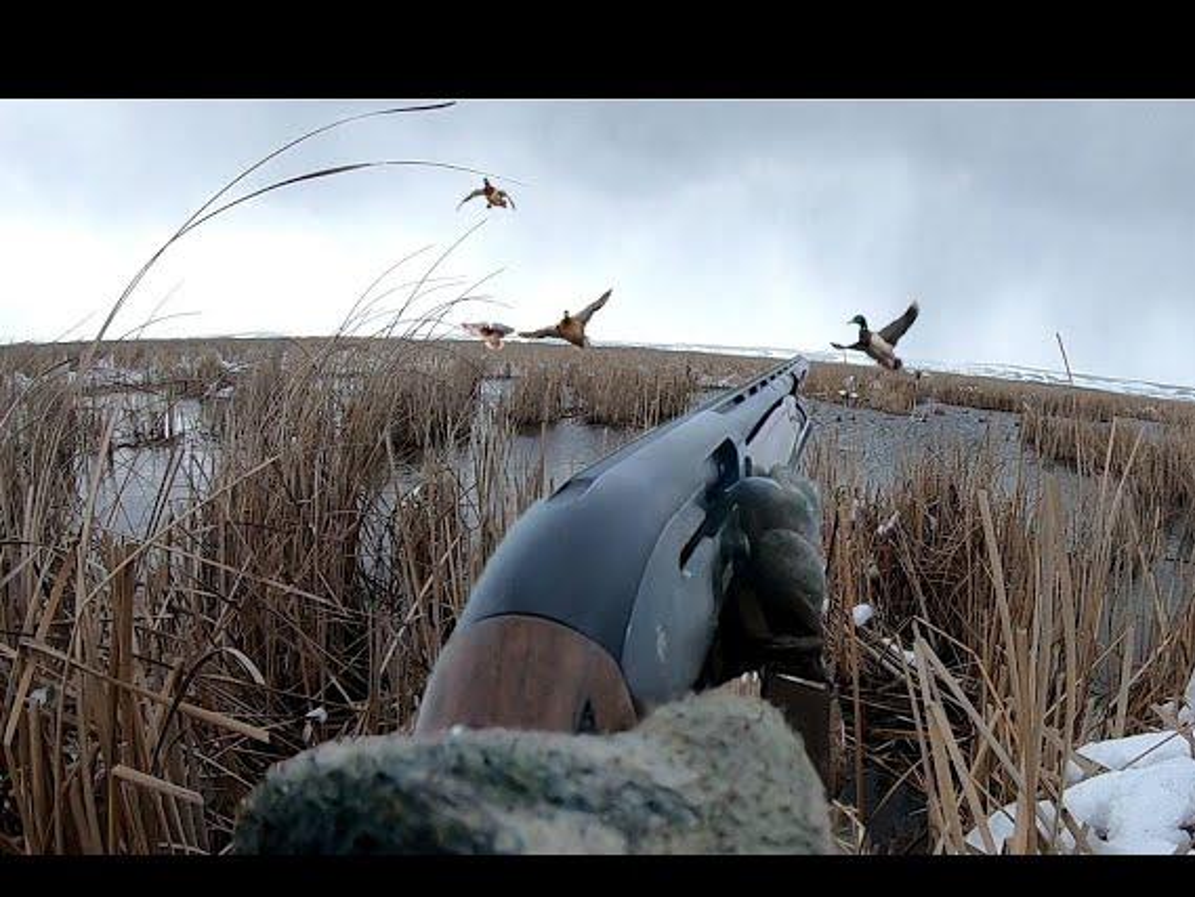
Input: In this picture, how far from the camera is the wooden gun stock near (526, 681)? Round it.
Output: Estimated at 19 cm.
